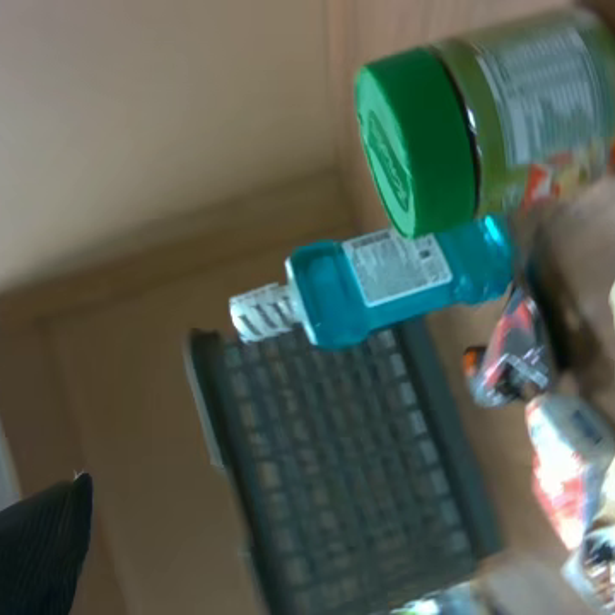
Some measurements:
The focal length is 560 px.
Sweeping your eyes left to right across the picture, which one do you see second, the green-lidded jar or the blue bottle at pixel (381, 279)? the green-lidded jar
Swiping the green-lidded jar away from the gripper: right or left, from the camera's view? right
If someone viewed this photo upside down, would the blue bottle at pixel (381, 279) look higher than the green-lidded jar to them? yes
